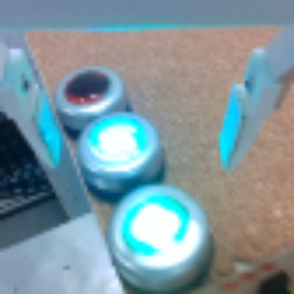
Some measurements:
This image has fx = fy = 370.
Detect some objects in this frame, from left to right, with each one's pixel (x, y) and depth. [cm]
black laptop keyboard: [22, 180], 203.8 cm
round silver button light: [85, 96], 33.1 cm
round silver button light: [120, 152], 28.0 cm
round silver button light: [159, 239], 23.2 cm

